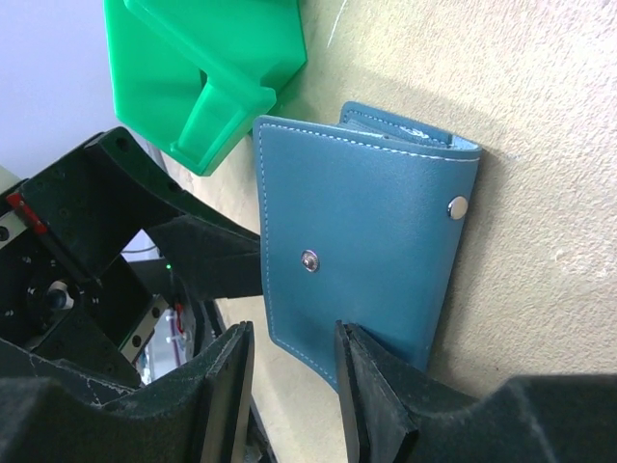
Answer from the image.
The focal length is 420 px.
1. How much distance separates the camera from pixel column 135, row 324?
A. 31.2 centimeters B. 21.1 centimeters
B.
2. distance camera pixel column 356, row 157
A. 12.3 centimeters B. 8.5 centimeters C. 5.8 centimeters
A.
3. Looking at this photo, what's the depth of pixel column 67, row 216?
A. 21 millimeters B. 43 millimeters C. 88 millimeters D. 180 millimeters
D.
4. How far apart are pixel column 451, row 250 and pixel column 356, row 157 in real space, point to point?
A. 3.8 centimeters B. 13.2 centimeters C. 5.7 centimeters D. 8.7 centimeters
A.
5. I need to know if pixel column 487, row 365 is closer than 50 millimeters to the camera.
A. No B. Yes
A.
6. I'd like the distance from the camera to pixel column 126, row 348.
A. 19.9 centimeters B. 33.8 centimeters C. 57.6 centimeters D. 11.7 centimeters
A.
